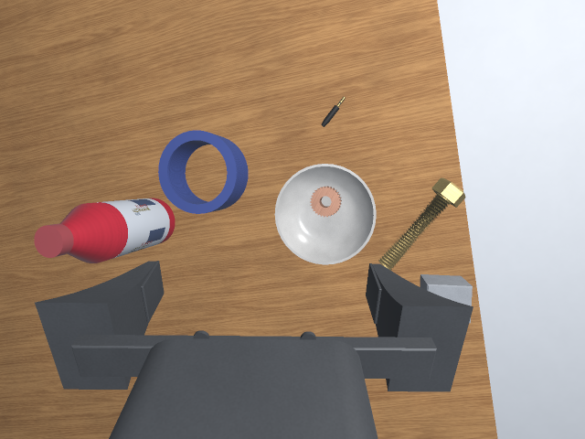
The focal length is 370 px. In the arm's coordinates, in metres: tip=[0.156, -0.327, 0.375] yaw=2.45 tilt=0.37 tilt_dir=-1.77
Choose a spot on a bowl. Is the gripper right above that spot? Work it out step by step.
Bowl: at (325, 231)
Where the gripper would land: (323, 216)
Error right in the image ~ 0.003 m
Error up in the image ~ -0.019 m
Image right, in the arm's axes = (cos(yaw), sin(yaw)) = (cos(2.45), sin(2.45)) = (-0.770, 0.638)
Image up, in the arm's axes = (-sin(yaw), cos(yaw)) = (-0.638, -0.770)
Move = error right * image right + error up * image up = 0.003 * (-0.770, 0.638) + (-0.019) * (-0.638, -0.770) = (0.010, 0.017) m
Target = tip + move = (0.156, -0.327) + (0.010, 0.017) = (0.166, -0.310) m
Distance to move = sqrt(0.010**2 + 0.017**2) = 0.01972 m
Lined up (within 0.02 m)? 0.01972 < 0.02, so yes
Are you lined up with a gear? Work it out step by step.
Gear: at (318, 201)
Where the gripper would land: (323, 216)
Error right in the image ~ -0.004 m
Error up in the image ~ 0.020 m
Image right, in the arm's axes = (cos(yaw), sin(yaw)) = (cos(2.45), sin(2.45)) = (-0.770, 0.638)
Image up, in the arm's axes = (-sin(yaw), cos(yaw)) = (-0.638, -0.770)
Move = error right * image right + error up * image up = -0.004 * (-0.770, 0.638) + 0.020 * (-0.638, -0.770) = (-0.010, -0.018) m
Target = tip + move = (0.156, -0.327) + (-0.010, -0.018) = (0.146, -0.345) m
Distance to move = sqrt((-0.010)**2 + (-0.018)**2) = 0.021 m
Lined up (within 0.02 m)? 0.021 >= 0.02, so no
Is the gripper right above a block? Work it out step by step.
Block: at (448, 287)
Where the gripper would land: (323, 216)
Error right in the image ~ 0.143 m
Error up in the image ~ -0.070 m
Image right, in the arm's axes = (cos(yaw), sin(yaw)) = (cos(2.45), sin(2.45)) = (-0.770, 0.638)
Image up, in the arm's axes = (-sin(yaw), cos(yaw)) = (-0.638, -0.770)
Move = error right * image right + error up * image up = 0.143 * (-0.770, 0.638) + (-0.070) * (-0.638, -0.770) = (-0.065, 0.145) m
Target = tip + move = (0.156, -0.327) + (-0.065, 0.145) = (0.091, -0.182) m
Distance to move = sqrt((-0.065)**2 + 0.145**2) = 0.159 m
Lined up (within 0.02 m)? 0.159 >= 0.02, so no
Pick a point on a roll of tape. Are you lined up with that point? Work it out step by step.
Roll of tape: at (177, 165)
Where the gripper would land: (323, 216)
Error right in the image ~ -0.185 m
Error up in the image ~ 0.062 m
Image right, in the arm's axes = (cos(yaw), sin(yaw)) = (cos(2.45), sin(2.45)) = (-0.770, 0.638)
Image up, in the arm's axes = (-sin(yaw), cos(yaw)) = (-0.638, -0.770)
Move = error right * image right + error up * image up = -0.185 * (-0.770, 0.638) + 0.062 * (-0.638, -0.770) = (0.103, -0.166) m
Target = tip + move = (0.156, -0.327) + (0.103, -0.166) = (0.259, -0.493) m
Distance to move = sqrt(0.103**2 + (-0.166)**2) = 0.195 m
Lined up (within 0.02 m)? 0.195 >= 0.02, so no
